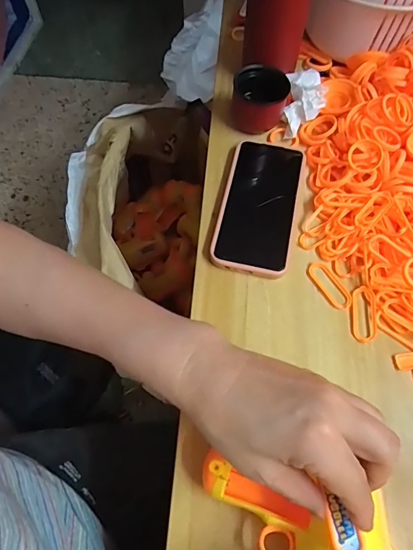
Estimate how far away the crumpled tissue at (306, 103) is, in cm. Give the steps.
Endpoints: (302, 70), (295, 137)
Real span ~ 8.1 cm
Apparent span = sqrt((302 - 295)**2 + (137 - 70)**2) = 67 px
Focal length ~ 390 px
Distance from the camera = focal length * real span / apparent span = 390 * 8.1 / 67 = 47.1 cm
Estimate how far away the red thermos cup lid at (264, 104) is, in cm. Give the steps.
Endpoints: (260, 65), (260, 134)
Real span ~ 8.1 cm
Apparent span = 134 - 65 = 69 px
Distance from the camera = focal length * real span / apparent span = 390 * 8.1 / 69 = 45.8 cm
